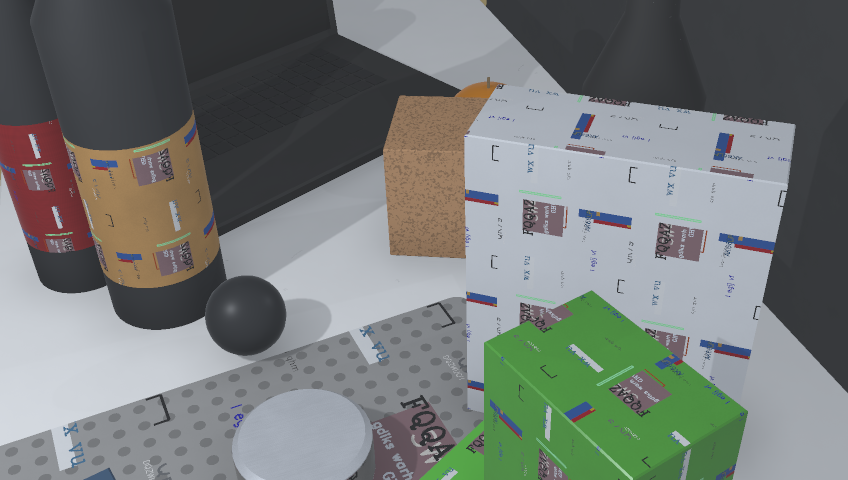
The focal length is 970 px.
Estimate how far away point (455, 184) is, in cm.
73.8
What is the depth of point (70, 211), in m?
0.720
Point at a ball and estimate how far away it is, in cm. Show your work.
Position in the image: (245, 315)
Edge pixels: (217, 344), (273, 287)
Apparent size = sqrt((273 - 217)**2 + (344 - 287)**2) = 80 px
True size ~ 5.5 cm
Distance = focal length * true size / apparent size = 970 * 5.5 / 80 = 66.7 cm
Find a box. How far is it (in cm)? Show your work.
Position in the image: (428, 175)
Edge pixels: (416, 255), (439, 97)
Apparent size = sqrt((439 - 416)**2 + (255 - 97)**2) = 160 px
True size ~ 12.8 cm
Distance = focal length * true size / apparent size = 970 * 12.8 / 160 = 77.6 cm
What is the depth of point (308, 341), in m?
0.707
